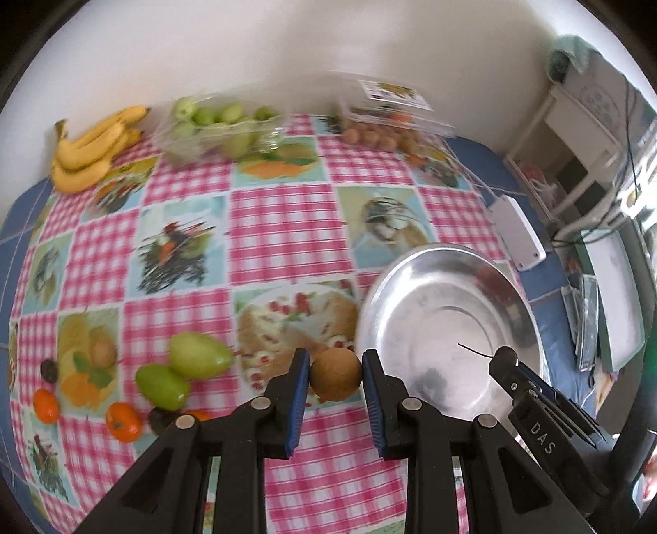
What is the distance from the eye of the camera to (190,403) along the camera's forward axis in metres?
0.175

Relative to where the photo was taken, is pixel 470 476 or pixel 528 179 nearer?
pixel 470 476

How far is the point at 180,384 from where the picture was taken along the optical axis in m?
0.158

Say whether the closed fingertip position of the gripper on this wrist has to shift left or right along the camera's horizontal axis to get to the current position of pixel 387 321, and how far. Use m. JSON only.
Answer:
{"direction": "right", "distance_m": 0.051}

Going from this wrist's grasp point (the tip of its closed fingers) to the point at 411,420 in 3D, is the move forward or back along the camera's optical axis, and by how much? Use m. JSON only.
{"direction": "back", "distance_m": 0.063}

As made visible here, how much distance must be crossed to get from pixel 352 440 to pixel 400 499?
0.082 metres

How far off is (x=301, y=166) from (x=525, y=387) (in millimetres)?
327

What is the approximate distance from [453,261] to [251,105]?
1.214 ft

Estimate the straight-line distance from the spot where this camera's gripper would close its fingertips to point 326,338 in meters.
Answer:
0.091

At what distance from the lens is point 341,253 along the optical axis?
0.849 ft

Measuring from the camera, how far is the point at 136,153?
276 millimetres

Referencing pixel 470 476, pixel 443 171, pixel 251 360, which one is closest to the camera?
pixel 470 476

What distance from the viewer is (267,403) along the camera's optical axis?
0.075m

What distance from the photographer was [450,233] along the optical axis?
0.990ft

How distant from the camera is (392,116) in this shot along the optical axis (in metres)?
0.275

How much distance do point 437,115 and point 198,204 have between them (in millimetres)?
357

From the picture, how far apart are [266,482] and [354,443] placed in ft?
0.276

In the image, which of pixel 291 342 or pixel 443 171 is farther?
pixel 443 171

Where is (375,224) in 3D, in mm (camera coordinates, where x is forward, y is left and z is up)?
(282, -50, 75)

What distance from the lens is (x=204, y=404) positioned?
0.583ft

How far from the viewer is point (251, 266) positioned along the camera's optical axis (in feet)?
0.772

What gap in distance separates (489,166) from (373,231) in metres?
0.379

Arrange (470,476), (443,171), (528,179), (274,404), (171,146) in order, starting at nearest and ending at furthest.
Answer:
1. (470,476)
2. (274,404)
3. (171,146)
4. (443,171)
5. (528,179)

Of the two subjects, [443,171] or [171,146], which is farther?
[443,171]

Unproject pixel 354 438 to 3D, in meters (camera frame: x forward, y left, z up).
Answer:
(0.188, -0.019, -0.127)

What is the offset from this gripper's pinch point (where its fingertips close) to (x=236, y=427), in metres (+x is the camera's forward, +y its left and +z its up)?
(-0.068, 0.028, -0.006)

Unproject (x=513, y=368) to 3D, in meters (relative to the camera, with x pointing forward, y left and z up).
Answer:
(0.142, -0.131, -0.057)
